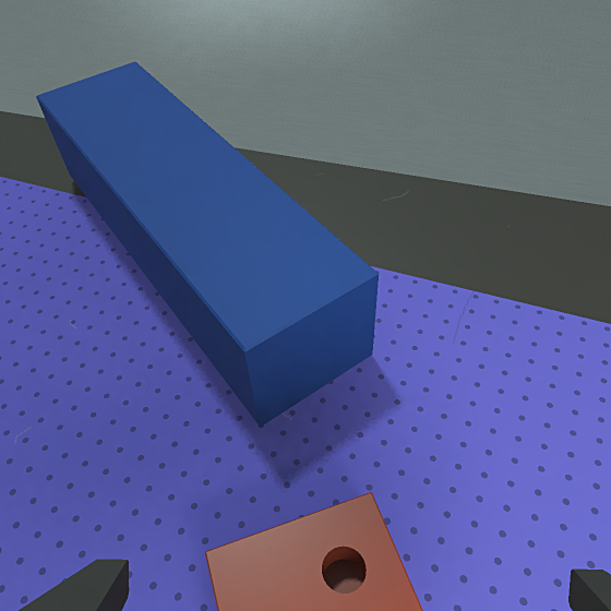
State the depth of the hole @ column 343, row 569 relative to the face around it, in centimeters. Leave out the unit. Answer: 1.1
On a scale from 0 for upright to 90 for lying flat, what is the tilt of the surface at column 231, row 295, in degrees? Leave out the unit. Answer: 90
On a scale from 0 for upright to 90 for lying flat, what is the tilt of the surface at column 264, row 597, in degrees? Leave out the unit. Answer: 90
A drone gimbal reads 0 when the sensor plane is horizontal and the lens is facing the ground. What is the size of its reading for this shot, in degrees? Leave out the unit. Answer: 41
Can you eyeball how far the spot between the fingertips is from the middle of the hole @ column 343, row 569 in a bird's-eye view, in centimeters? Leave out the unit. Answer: 1.5
